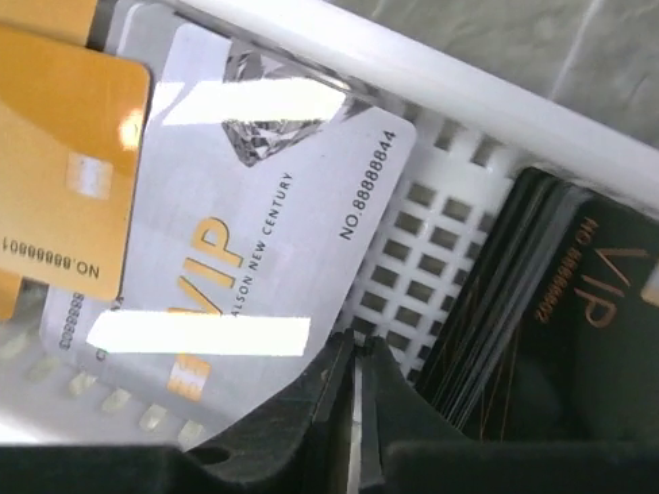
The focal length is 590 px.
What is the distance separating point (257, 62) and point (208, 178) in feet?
0.088

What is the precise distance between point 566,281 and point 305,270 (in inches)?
2.39

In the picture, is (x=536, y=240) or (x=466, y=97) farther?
(x=536, y=240)

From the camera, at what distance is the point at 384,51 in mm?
109

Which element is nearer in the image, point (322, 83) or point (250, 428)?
point (250, 428)

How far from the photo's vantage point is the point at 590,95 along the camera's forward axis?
0.447ft

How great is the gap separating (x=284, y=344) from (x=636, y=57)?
10.7cm

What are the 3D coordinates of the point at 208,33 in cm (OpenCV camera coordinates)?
(-2.5, -4.4, 12.6)

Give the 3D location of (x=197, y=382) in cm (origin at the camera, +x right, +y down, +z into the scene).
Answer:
(-3.2, 3.3, 14.3)

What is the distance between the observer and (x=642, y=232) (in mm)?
128

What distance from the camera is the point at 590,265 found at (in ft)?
0.432

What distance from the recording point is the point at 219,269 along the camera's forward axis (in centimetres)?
13.5

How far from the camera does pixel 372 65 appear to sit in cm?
11.0

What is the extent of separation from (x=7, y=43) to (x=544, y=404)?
147 mm

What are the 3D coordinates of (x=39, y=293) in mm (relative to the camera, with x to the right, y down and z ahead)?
(-73, 12, 154)

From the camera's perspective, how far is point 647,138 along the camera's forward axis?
0.136 meters

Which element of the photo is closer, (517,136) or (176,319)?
(517,136)

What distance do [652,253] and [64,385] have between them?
0.473 feet

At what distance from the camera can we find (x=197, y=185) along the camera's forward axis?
132 mm

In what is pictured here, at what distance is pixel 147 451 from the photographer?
0.111 feet

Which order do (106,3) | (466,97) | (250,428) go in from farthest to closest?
(106,3) > (466,97) > (250,428)

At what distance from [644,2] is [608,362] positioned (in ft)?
0.278

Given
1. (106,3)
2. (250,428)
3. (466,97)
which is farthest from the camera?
(106,3)
